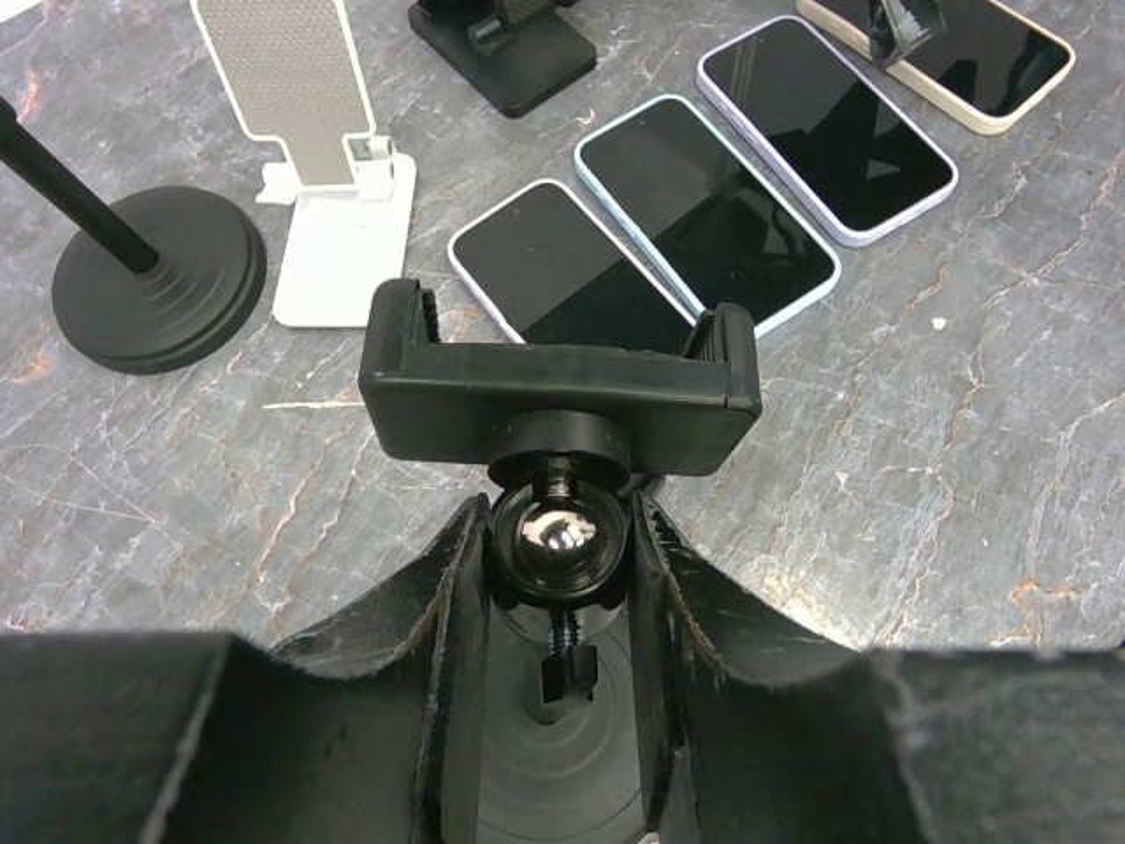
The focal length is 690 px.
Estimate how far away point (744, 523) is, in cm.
31.3
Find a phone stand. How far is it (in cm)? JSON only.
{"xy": [517, 51], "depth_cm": 41.1}
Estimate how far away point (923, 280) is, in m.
0.351
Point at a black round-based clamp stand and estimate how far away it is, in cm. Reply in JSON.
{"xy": [162, 271], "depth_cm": 35.9}
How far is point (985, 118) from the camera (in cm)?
37.3
